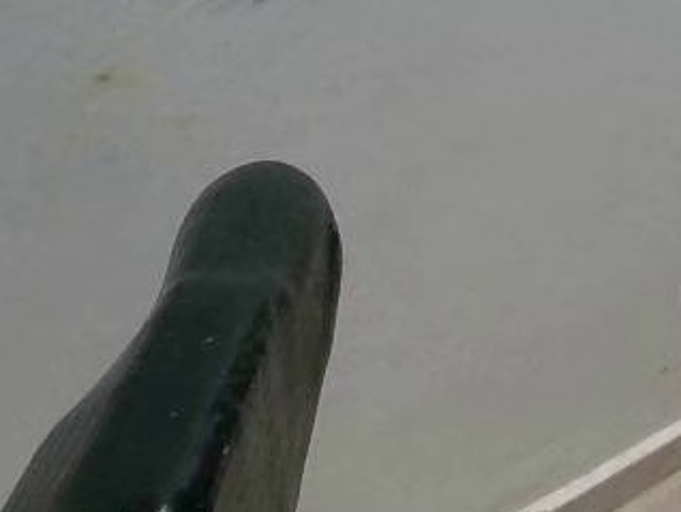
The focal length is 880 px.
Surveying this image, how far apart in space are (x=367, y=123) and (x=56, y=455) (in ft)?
1.497

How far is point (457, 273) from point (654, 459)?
499 millimetres

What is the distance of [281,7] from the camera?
0.443 meters

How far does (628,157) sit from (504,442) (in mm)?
308

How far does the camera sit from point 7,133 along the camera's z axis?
16.40 inches

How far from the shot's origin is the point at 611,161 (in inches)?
25.56

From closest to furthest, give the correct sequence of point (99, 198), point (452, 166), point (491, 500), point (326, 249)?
point (326, 249) < point (99, 198) < point (452, 166) < point (491, 500)

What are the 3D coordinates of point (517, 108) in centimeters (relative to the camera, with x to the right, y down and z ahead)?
(11.8, -9.9, 56.4)

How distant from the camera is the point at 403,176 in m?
0.549

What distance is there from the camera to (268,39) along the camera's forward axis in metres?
0.450

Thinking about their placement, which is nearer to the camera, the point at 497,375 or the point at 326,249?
the point at 326,249

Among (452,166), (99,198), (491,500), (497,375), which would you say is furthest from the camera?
(491,500)

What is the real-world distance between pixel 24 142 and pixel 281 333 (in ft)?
1.243

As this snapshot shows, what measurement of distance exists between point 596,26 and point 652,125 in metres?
0.129

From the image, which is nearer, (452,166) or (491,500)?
(452,166)

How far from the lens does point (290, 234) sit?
0.291 feet

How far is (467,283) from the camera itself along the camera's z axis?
2.109ft

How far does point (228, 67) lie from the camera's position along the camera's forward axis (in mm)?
449

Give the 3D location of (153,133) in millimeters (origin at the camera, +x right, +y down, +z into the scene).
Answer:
(-93, -62, 450)

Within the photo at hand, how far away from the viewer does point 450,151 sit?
1.828ft

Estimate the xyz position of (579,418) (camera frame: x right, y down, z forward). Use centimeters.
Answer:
(24.3, 16.5, 86.8)

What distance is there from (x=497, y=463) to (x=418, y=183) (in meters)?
0.382
